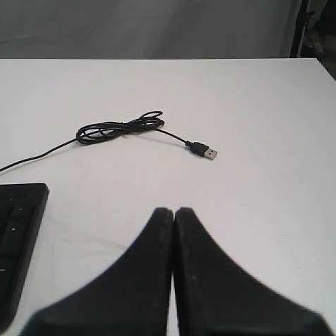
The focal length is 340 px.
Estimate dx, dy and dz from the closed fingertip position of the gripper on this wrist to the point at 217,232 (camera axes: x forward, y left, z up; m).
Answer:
(0.211, -0.045, -0.033)

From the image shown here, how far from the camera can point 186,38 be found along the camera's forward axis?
1066mm

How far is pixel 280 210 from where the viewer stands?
13.93 inches

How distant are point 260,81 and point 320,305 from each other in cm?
38.8

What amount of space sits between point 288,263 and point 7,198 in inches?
10.49

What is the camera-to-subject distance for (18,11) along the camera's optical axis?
3.182 ft

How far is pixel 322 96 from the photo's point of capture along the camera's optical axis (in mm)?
535

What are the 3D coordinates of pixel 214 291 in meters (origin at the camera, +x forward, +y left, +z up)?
(0.066, -0.009, -0.023)

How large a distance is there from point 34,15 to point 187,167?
2.726 feet

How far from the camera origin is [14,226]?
1.003ft

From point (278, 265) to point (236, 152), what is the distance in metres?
0.16

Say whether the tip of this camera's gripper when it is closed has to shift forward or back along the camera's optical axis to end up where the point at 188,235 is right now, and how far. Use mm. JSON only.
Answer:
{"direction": "back", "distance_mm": 26}

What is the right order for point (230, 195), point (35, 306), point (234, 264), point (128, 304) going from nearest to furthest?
1. point (128, 304)
2. point (234, 264)
3. point (35, 306)
4. point (230, 195)

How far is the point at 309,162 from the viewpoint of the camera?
411 mm

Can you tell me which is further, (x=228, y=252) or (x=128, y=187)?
(x=128, y=187)

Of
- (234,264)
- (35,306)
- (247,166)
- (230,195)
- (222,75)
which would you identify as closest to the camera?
(234,264)

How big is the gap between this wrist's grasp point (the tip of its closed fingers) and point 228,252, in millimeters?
207

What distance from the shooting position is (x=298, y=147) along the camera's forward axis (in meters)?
0.43

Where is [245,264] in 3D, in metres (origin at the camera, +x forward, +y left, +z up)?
(0.307, -0.068, -0.084)

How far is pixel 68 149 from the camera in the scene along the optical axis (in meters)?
0.43

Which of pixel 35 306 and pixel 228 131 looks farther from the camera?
pixel 228 131

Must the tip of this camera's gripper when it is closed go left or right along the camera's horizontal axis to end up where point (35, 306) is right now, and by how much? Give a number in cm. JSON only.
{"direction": "left", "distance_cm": 10.6}

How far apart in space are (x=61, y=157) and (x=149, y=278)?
369 mm

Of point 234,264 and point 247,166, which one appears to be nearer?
point 234,264

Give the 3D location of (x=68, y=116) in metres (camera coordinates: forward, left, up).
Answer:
(0.487, 0.141, 0.074)

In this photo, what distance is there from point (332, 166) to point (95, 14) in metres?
0.84

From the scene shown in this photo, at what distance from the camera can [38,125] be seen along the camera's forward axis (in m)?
0.47
